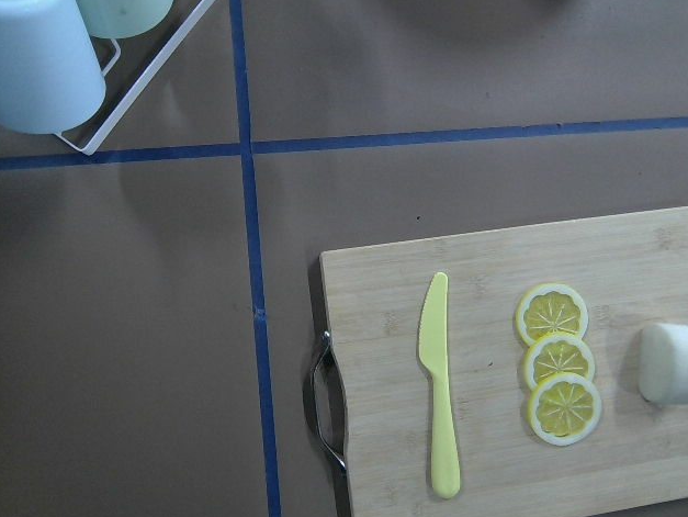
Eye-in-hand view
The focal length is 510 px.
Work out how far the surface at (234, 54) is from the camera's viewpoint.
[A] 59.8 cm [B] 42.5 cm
B

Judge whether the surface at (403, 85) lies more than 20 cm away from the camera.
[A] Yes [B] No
A

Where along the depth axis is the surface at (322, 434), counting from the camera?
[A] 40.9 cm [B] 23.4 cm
A

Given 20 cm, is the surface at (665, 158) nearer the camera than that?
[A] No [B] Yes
A

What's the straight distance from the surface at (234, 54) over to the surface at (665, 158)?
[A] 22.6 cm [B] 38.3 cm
B

